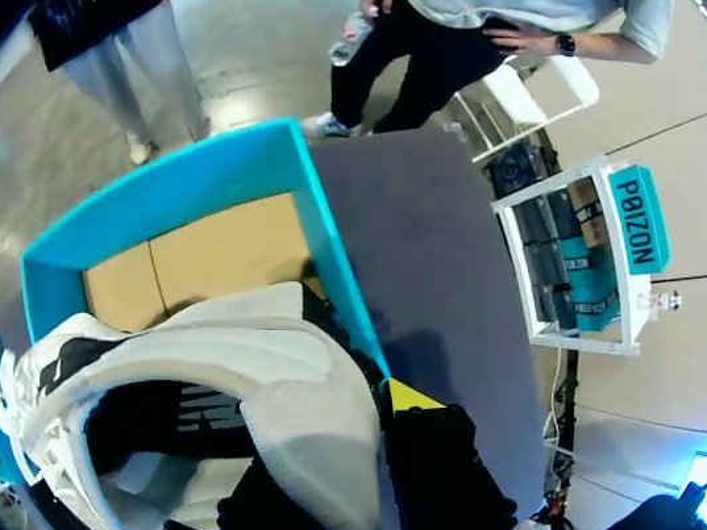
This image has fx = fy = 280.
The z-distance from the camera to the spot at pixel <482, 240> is 428 millimeters.
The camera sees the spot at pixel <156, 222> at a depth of 278 millimeters.
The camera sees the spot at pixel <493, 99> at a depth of 1569 millimeters.
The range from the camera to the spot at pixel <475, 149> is 1422 millimeters.
